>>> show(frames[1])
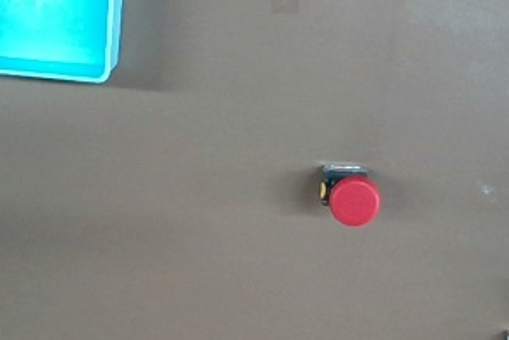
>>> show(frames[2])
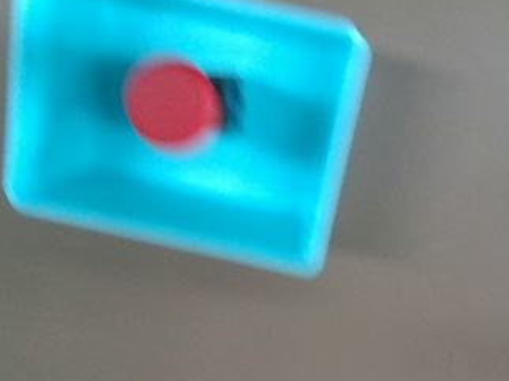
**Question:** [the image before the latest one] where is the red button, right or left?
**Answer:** right

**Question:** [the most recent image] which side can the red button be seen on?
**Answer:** left

